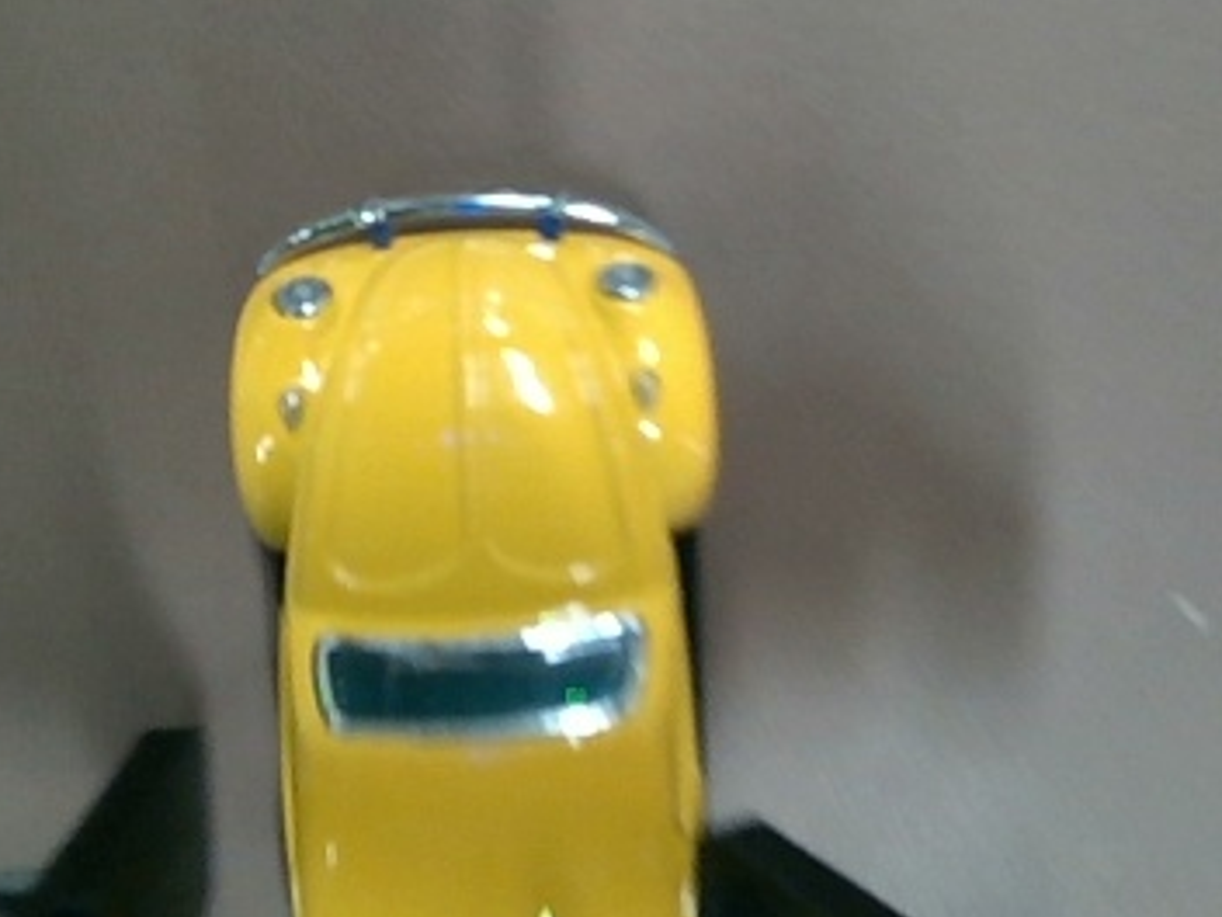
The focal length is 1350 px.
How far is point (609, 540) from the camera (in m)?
0.118
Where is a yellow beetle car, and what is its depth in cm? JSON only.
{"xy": [473, 390], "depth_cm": 11.7}
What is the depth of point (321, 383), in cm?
12.2
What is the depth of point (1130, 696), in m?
0.152
